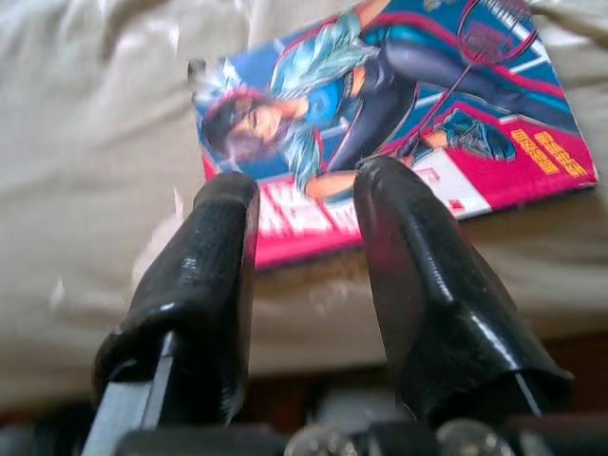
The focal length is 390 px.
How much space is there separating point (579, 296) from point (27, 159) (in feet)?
1.27

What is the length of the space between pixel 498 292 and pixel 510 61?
19.4cm

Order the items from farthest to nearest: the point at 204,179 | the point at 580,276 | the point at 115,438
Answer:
the point at 204,179, the point at 580,276, the point at 115,438

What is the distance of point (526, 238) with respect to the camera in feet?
0.65

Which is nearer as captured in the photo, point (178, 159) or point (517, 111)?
point (517, 111)

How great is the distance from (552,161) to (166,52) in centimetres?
26.6

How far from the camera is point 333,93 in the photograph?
0.23 m

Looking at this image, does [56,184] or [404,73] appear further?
[56,184]

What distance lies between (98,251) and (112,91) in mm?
124

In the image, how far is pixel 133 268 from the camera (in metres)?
0.25

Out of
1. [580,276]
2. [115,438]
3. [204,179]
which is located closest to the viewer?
[115,438]

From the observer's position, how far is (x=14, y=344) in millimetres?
276

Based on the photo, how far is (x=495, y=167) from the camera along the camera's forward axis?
19.8 centimetres

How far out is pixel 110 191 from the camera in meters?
0.27

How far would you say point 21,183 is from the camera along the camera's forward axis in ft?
0.96

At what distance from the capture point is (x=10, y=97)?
0.32 metres

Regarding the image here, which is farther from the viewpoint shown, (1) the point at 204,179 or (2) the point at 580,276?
(1) the point at 204,179

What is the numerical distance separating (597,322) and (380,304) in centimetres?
18.3

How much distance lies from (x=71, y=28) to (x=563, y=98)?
36.2 cm

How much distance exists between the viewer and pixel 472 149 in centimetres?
20.3

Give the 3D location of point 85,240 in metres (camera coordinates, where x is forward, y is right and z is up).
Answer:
(0.268, -0.153, -0.012)

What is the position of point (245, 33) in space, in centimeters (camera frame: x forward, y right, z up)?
(27.0, -4.0, 13.6)

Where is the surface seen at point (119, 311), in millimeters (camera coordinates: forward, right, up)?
(254, -122, -59)
